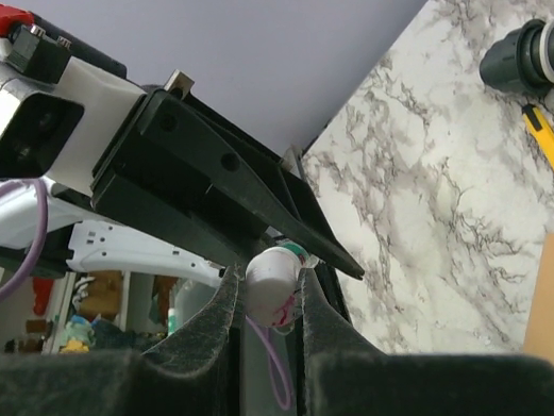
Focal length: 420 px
> Where along the depth axis is pixel column 17, row 182, counting from the camera?
Approximately 41.0 centimetres
> i need the depth for the yellow utility knife at column 549, row 145
Approximately 37.6 centimetres
> Compute the depth of pixel column 254, row 364 in camera coordinates.
Approximately 10.0 centimetres
> Estimate the true distance between the yellow utility knife at column 549, row 145 and pixel column 166, row 326.
Approximately 248.7 centimetres
> Estimate how far from the lens pixel column 133, row 279 is.
Approximately 272.8 centimetres
> Find the distance between pixel column 333, row 9 and the camera.
Approximately 63.9 centimetres
> Say how far pixel column 17, row 182 is from pixel column 254, row 364.
Approximately 40.0 centimetres
> What distance separates pixel column 414, row 35 from the camera?
Approximately 60.4 centimetres
